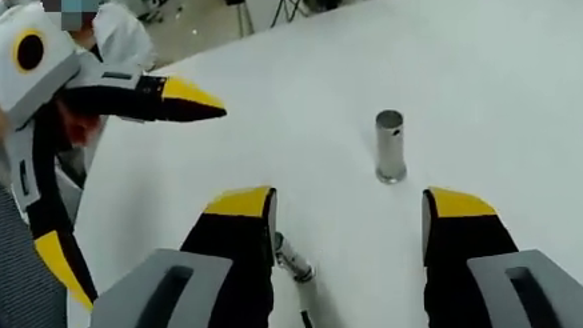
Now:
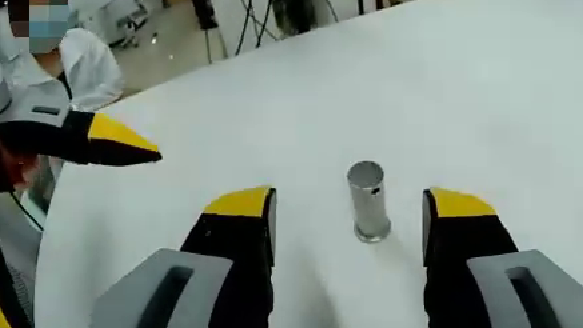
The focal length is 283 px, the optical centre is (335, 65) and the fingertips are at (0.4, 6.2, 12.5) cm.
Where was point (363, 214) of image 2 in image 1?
[384, 156]
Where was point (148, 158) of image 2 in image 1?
[213, 114]
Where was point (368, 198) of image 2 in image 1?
[390, 139]
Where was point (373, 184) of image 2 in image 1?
[395, 126]
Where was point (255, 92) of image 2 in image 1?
[289, 62]
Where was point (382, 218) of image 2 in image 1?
[400, 162]
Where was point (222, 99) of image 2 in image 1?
[259, 67]
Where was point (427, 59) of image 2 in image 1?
[445, 37]
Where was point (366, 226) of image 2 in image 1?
[386, 168]
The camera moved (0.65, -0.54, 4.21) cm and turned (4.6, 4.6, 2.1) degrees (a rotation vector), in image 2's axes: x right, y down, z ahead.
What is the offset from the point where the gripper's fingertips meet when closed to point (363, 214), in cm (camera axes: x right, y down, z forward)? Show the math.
In image 1: (384, 156)
Lens distortion: too large to triangulate
Depth ~ 14.5 cm
Right of the camera ~ 1.6 cm
Down from the camera ~ 8.5 cm
From the fingertips = (right, down, depth) - fingertips = (1.6, 8.5, 14.5) - (0.4, 6.2, 12.5) = (1.2, 2.3, 2.0) cm
Between the fingers? no
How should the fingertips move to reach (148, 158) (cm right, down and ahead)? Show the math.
In image 1: (213, 114)
Lens distortion: too large to triangulate
Depth ~ 13.1 cm
Right of the camera ~ -10.8 cm
Down from the camera ~ 5.4 cm
From the fingertips = (right, down, depth) - fingertips = (-10.8, 5.4, 13.1) - (0.4, 6.2, 12.5) = (-11.2, -0.8, 0.6) cm
Between the fingers? no
